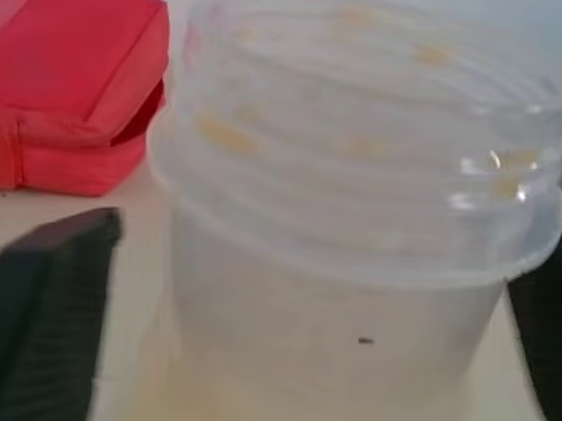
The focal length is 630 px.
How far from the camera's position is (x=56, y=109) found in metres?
0.336

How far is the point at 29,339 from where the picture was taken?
0.063m

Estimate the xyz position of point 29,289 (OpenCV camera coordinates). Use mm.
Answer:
(-27, 9, 67)

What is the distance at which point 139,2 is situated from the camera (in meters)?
0.456

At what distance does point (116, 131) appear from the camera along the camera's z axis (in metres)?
0.350

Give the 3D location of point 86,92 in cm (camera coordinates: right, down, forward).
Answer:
(-11.2, -6.8, 35.3)

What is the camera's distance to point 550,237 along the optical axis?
0.077 metres

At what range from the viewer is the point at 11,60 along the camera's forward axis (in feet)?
1.183

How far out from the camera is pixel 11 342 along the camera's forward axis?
6.1cm

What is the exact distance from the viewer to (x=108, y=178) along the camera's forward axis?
36.3cm

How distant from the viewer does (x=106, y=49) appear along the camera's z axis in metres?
0.393

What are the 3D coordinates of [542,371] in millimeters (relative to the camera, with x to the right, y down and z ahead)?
(33, 20, 79)
